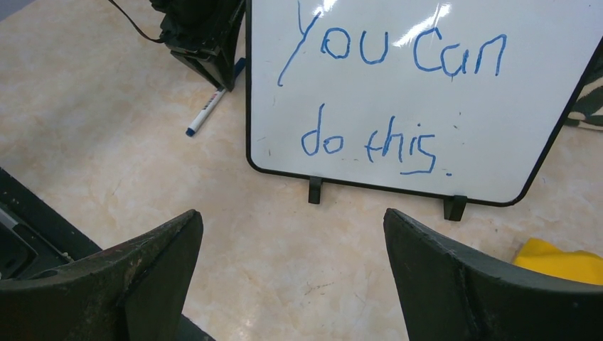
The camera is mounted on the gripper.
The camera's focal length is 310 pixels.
From where the picture was taken, the point at (330, 303) is about 31 cm away.
Relative to the camera, the point at (461, 314) sits at a depth of 8 cm.
Of the point at (228, 176) and the point at (328, 324), the one with the larger depth is the point at (228, 176).
Comparing the point at (395, 306) and the point at (421, 256), the smaller distance from the camera belongs to the point at (421, 256).
The point at (381, 155) and the point at (330, 303) sit about 16 cm from each other.
Taking depth into account, the point at (461, 314) and the point at (395, 306) are 26 cm apart.
The distance from the camera to the point at (381, 155) is 32 cm.
